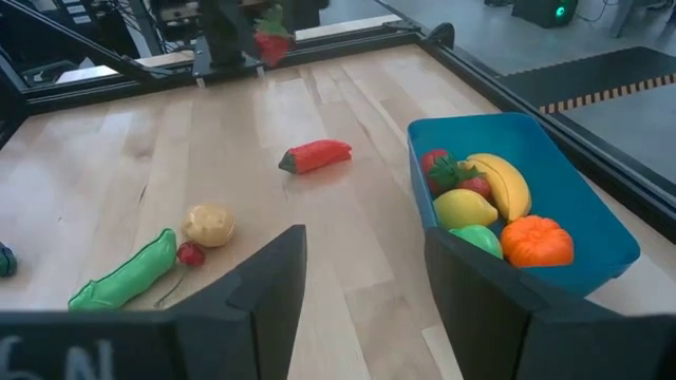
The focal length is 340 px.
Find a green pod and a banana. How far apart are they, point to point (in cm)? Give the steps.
Green pod: at (107, 293), depth ≈ 27.8 cm
Banana: at (505, 179), depth ≈ 32.7 cm
Gap in the image plane ≈ 36.4 cm
Depth gap = 32.7 - 27.8 = 4.9 cm
Straight-line distance = √(gap in the image plane² + depth gap²) = √(36.4² + 4.9²) = 36.7 cm
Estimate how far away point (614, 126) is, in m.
1.809
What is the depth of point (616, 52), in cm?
235.5
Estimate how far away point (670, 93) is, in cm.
198.2
